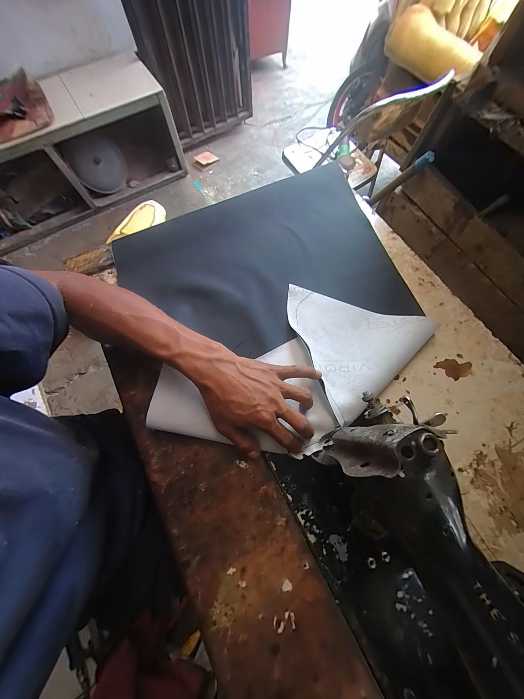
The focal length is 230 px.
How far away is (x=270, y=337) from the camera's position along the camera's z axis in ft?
1.243

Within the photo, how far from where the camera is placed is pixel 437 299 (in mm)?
408

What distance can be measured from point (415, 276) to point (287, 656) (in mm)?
566

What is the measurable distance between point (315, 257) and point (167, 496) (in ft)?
1.484

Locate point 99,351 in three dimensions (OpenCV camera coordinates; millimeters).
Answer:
(-757, 11, 1067)

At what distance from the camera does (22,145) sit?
0.947 meters

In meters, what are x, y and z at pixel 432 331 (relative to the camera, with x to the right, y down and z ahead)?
(0.263, -0.029, 0.354)

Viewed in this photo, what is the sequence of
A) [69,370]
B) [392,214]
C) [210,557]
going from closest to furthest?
[210,557] → [392,214] → [69,370]

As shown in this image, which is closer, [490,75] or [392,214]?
[490,75]

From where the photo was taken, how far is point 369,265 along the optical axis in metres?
0.441

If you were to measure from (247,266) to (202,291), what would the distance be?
0.096m

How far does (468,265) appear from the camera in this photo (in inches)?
19.28

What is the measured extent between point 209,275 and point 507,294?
595mm

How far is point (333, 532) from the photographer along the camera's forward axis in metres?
0.294

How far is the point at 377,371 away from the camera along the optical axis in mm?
337

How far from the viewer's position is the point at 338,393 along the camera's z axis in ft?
1.096

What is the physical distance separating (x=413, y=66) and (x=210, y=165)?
3.917 ft

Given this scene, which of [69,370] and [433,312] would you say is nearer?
[433,312]

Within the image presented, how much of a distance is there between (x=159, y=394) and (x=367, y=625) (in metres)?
0.371

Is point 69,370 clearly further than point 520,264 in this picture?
Yes

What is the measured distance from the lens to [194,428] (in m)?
0.306

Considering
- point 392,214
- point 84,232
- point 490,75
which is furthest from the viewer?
point 84,232

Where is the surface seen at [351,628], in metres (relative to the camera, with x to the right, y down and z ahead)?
(0.104, 0.324, 0.265)
